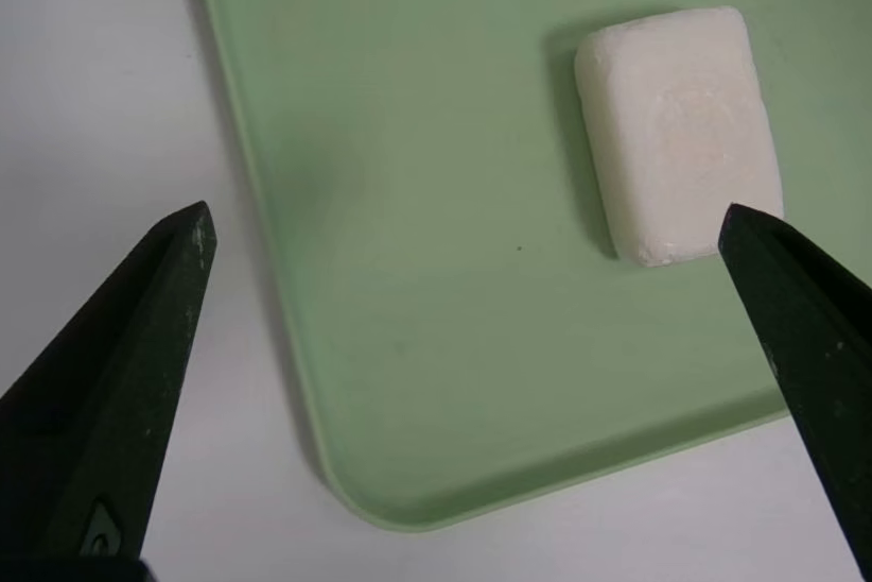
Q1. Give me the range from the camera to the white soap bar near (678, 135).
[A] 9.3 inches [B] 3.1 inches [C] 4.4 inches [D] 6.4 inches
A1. A

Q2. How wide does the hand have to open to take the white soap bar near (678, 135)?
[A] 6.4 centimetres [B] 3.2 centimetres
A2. A

